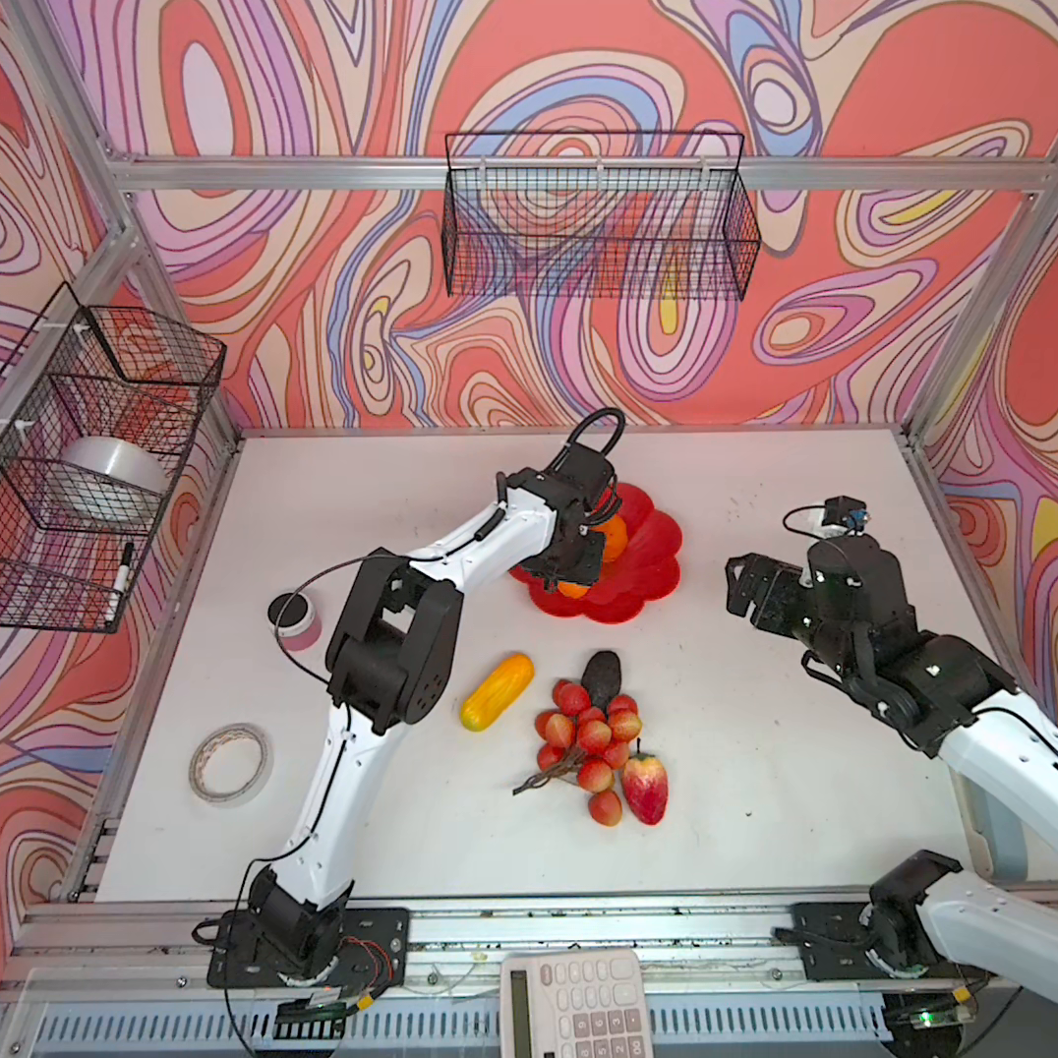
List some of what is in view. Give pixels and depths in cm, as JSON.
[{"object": "red fake strawberry", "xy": [645, 780], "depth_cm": 81.7}, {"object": "dark fake avocado", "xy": [602, 675], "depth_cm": 90.6}, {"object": "white calculator", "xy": [548, 998], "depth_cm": 69.7}, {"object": "silver tape roll in basket", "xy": [100, 480], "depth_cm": 71.2}, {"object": "aluminium frame back crossbar", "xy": [122, 172], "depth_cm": 90.7}, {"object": "red fake grape bunch", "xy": [581, 741], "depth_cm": 81.1}]
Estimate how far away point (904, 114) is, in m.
0.913
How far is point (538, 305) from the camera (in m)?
1.109
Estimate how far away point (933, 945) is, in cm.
63.6
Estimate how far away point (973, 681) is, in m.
0.533
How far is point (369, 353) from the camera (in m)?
1.167
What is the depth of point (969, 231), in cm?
100.8
